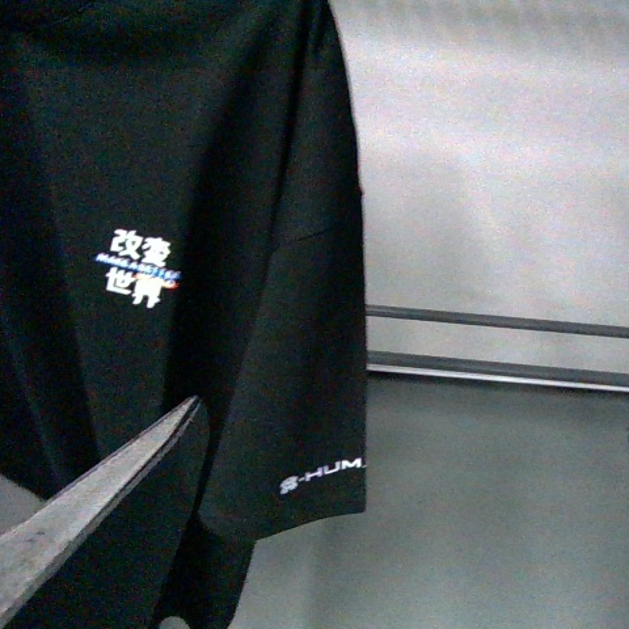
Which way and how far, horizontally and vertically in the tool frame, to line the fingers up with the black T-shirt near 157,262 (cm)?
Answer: left 13.4 / down 5.8
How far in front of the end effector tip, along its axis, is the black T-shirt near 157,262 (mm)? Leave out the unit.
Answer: 209
